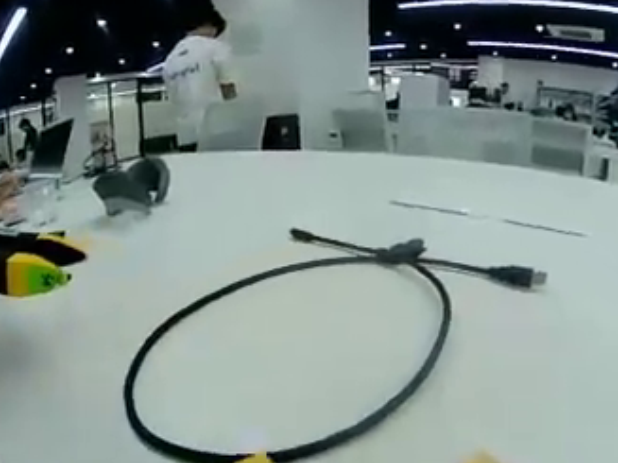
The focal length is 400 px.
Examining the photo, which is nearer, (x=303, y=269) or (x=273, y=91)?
(x=303, y=269)

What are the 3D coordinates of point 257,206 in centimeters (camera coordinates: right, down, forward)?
(-8.0, -3.9, 61.6)

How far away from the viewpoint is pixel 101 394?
0.20 meters

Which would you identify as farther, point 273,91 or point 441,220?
point 273,91

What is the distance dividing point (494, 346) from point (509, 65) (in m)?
6.66

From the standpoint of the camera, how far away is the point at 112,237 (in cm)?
52.7

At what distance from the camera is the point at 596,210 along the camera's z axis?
526 mm

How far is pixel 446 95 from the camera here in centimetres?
247.4

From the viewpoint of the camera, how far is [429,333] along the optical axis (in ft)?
0.80

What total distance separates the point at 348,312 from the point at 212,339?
0.10 m

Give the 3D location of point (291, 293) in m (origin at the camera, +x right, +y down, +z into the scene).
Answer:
(-0.014, 0.050, 0.318)

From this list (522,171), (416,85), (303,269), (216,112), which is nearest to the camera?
(303,269)

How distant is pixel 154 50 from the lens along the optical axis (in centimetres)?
548.5

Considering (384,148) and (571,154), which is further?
(384,148)

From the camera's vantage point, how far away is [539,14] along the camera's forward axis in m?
4.40

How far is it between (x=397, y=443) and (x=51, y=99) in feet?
22.82

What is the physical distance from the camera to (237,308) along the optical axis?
298mm

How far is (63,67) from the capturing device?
5248 millimetres

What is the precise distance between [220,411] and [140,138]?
6.45m

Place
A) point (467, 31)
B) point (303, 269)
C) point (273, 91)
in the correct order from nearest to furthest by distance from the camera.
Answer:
point (303, 269) → point (273, 91) → point (467, 31)

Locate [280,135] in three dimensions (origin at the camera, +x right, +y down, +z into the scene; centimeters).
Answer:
(-21.2, -69.2, 279.5)

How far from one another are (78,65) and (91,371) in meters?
6.94

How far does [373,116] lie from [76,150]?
524.6cm
